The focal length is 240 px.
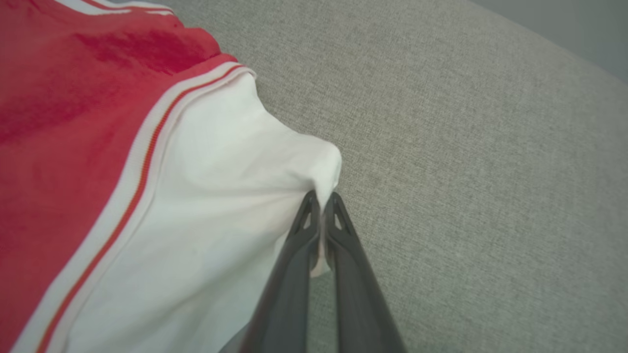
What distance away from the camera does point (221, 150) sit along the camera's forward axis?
0.115 metres

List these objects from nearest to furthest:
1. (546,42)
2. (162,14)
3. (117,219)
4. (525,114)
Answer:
(117,219)
(162,14)
(525,114)
(546,42)

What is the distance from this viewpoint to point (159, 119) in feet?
0.365

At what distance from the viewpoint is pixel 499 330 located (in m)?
0.117

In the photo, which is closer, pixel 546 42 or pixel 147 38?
pixel 147 38

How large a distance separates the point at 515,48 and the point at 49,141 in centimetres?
30.0

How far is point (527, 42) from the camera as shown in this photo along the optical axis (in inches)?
7.26

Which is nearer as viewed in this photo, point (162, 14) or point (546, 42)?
point (162, 14)

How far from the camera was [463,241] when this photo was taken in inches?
4.98

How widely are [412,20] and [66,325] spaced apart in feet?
0.837

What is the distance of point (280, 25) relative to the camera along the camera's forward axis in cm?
15.0

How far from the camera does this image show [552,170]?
14.8 centimetres

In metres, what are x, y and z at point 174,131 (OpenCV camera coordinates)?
(-0.063, -0.020, 0.109)

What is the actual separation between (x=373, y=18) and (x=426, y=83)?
0.060m

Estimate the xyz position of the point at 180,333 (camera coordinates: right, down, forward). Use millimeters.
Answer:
(-55, 66, 98)

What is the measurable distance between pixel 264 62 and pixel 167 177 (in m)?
0.083

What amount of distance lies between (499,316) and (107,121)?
0.218 meters

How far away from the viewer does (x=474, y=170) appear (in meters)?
0.139

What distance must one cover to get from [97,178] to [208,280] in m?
0.068

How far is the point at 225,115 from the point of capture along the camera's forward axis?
11.8cm

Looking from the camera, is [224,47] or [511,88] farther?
[511,88]

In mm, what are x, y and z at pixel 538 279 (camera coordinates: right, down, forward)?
(125, 57, 127)

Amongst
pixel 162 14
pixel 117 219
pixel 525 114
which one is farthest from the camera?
pixel 525 114
